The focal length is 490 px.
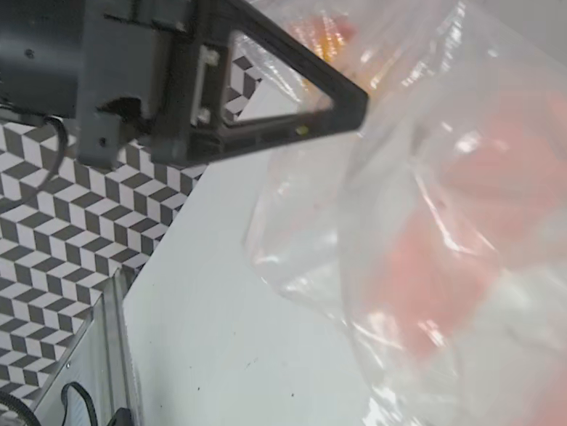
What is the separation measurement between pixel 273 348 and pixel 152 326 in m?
0.187

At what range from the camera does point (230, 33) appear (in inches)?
7.21

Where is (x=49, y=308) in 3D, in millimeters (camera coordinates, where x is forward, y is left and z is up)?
(712, 344, -131)

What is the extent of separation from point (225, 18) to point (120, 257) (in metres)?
0.579

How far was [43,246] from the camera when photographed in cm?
65.2

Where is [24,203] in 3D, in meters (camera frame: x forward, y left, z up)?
(0.605, 0.327, 0.012)

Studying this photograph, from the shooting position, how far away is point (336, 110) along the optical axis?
202 mm

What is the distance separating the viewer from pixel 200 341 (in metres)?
0.434

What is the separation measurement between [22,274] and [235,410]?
44.3cm

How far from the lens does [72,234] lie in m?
0.656

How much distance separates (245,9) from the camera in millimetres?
180

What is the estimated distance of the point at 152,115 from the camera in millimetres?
174

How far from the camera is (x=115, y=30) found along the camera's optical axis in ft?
0.515

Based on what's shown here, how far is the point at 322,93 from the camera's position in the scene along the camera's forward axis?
0.200 metres

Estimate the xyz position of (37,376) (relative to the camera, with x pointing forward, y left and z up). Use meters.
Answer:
(0.777, 0.394, -0.244)
